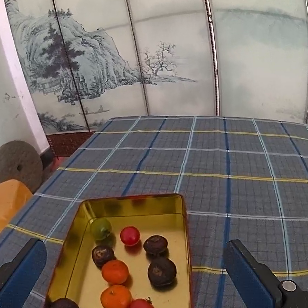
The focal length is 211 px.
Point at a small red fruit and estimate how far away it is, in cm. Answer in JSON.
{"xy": [129, 235], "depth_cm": 30.8}
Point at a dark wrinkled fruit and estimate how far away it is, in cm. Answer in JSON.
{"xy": [155, 245], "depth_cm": 28.6}
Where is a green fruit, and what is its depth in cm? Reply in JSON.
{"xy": [101, 229], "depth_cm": 32.4}
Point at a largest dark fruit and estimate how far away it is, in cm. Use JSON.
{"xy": [161, 271], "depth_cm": 24.9}
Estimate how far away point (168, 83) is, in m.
1.069
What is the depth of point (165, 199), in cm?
33.6
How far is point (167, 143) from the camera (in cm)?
56.5
